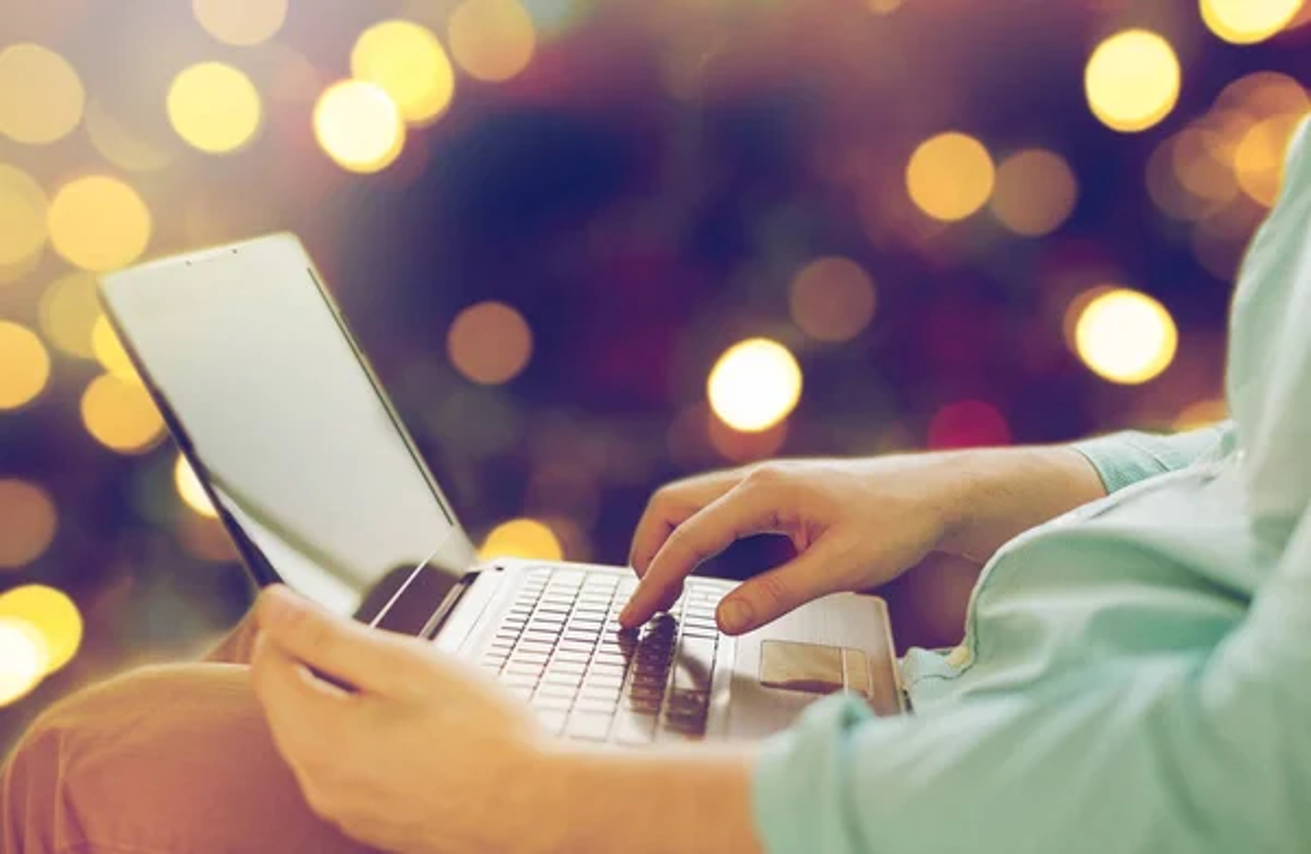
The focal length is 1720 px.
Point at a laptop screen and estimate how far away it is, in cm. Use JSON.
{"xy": [291, 429], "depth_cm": 77.8}
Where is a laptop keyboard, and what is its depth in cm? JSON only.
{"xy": [608, 658], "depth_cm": 75.0}
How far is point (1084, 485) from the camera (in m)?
0.806
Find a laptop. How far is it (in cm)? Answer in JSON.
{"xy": [409, 536], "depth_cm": 82.3}
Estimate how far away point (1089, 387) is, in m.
0.990
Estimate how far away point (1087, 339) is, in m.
0.981
